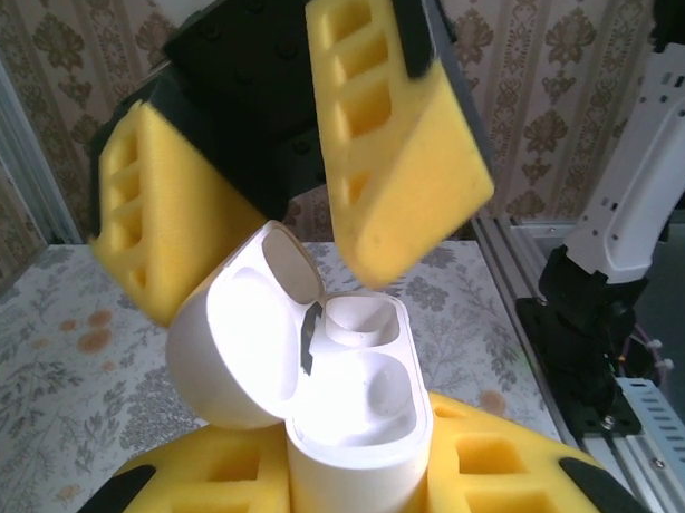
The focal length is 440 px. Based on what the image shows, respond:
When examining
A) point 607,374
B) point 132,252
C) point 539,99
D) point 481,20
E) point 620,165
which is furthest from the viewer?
point 539,99

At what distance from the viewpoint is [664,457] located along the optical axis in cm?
41.1

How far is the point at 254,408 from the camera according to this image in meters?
0.054

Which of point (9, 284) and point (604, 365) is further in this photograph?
point (9, 284)

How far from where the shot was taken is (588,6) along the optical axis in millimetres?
565

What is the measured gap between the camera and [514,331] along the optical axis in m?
0.547

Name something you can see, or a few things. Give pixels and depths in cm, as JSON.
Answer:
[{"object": "charging case", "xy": [344, 402], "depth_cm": 6.7}]

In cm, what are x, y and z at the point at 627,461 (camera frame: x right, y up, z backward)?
(27.3, -19.6, -40.8)

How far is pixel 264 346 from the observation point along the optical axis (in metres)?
0.062

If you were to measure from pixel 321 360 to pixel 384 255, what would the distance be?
0.072 feet

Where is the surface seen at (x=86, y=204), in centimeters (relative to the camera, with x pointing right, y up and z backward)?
(-44.3, 9.0, -75.1)

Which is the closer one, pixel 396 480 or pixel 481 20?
pixel 396 480

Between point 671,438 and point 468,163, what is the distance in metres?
0.501

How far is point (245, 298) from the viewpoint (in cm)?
6.4

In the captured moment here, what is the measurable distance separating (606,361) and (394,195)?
509 millimetres

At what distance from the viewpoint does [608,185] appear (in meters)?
0.376

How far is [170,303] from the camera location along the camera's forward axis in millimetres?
100

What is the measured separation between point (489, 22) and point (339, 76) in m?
0.599
